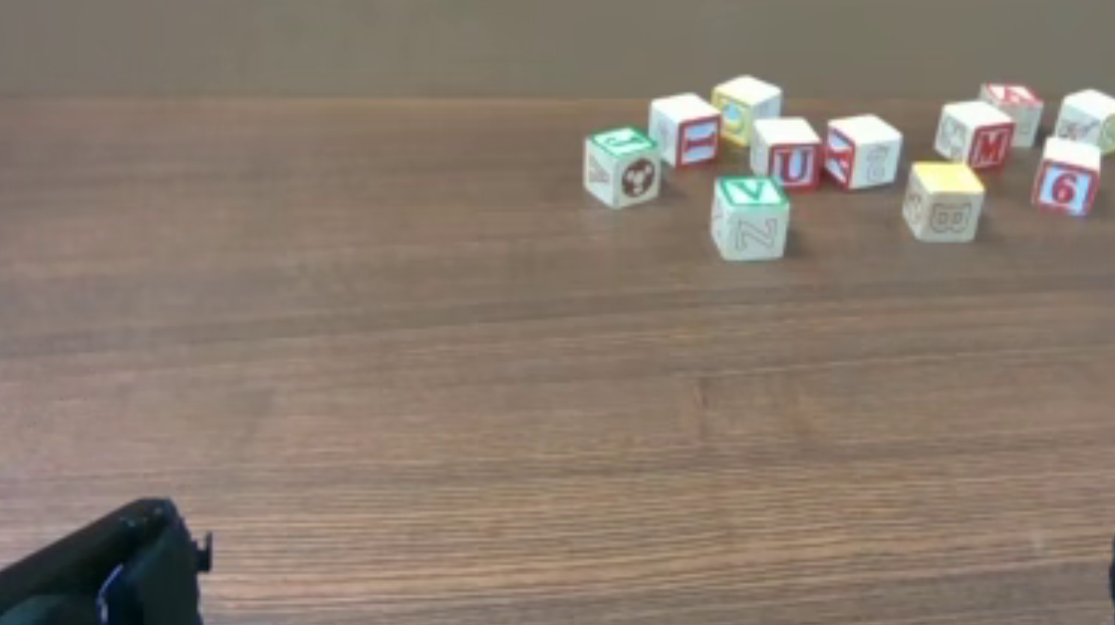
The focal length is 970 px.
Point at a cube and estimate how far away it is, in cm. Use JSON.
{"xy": [751, 204], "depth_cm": 46.1}
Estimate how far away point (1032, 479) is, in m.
0.351
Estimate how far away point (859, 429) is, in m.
0.370
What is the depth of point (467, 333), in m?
0.410
